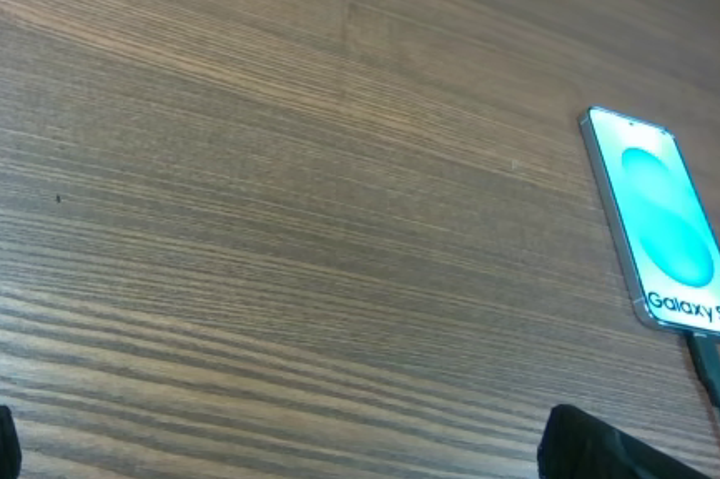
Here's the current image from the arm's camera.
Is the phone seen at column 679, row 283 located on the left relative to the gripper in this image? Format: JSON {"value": false}
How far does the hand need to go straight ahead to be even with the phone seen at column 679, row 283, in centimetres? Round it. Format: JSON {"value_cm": 17}
